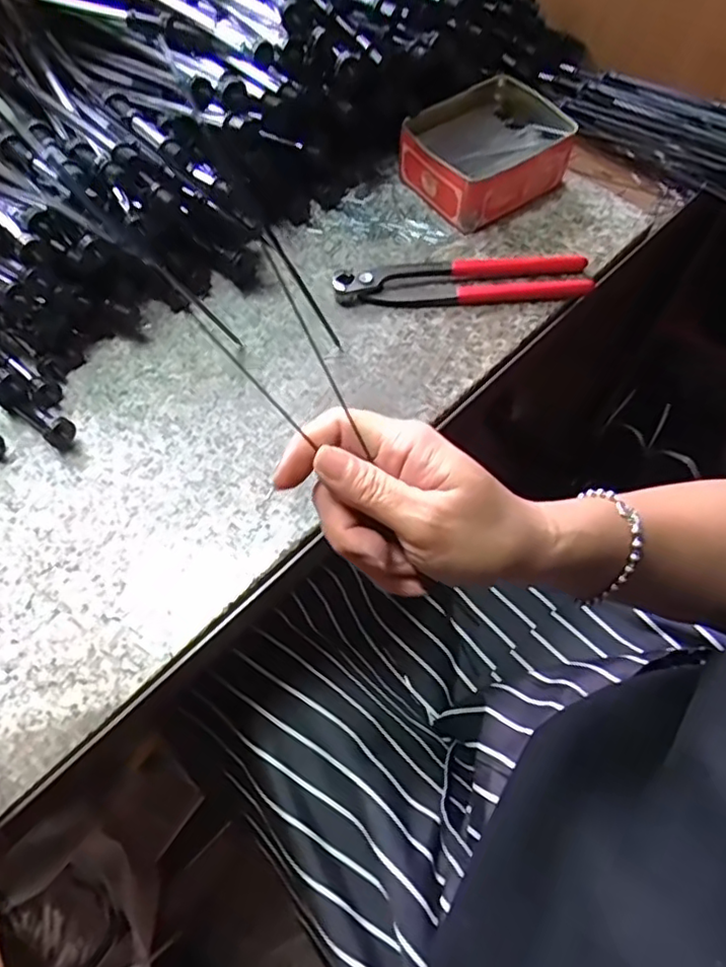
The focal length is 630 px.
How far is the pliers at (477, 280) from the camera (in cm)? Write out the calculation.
Edge pixels: (333, 290), (589, 278)
Actual span across the line of sight ≈ 19.7 cm
Span in pixels = sqrt((589 - 333)^2 + (290 - 278)^2) = 256 px
Distance from the camera = focal length * actual span / span in pixels = 630 * 19.7 / 256 = 48.5 cm
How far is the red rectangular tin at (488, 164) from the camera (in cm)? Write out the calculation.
Edge pixels: (412, 190), (565, 114)
Actual span across the line of sight ≈ 14.2 cm
Span in pixels = sqrt((565 - 412)^2 + (190 - 114)^2) = 171 px
Distance from the camera = focal length * actual span / span in pixels = 630 * 14.2 / 171 = 52.3 cm
